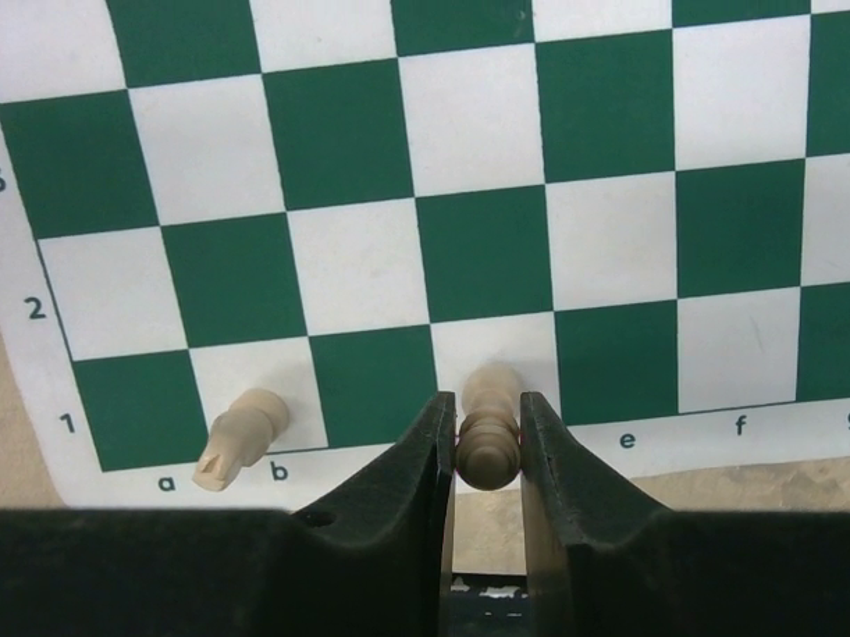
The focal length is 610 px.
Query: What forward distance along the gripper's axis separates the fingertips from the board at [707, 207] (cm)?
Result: 5.6 cm.
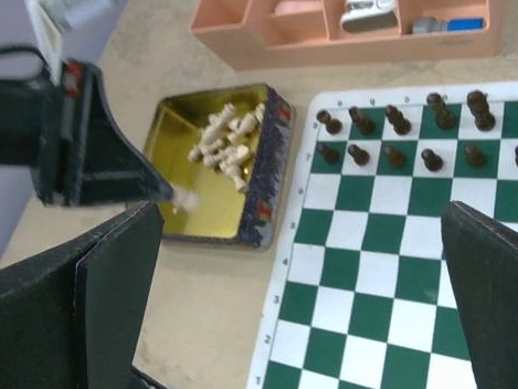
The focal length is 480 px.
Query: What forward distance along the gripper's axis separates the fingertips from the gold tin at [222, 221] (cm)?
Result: 19.8 cm.
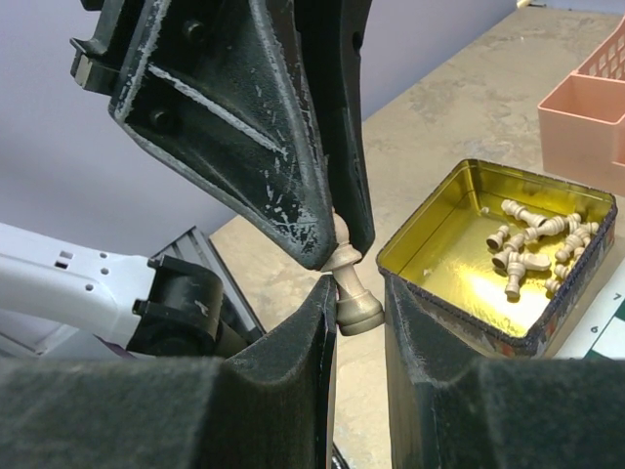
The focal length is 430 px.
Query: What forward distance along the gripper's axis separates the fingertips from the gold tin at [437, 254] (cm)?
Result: 20.0 cm.
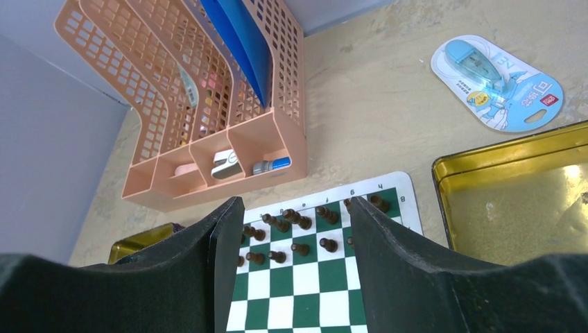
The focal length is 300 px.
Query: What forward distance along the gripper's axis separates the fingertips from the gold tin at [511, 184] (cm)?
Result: 9.5 cm.
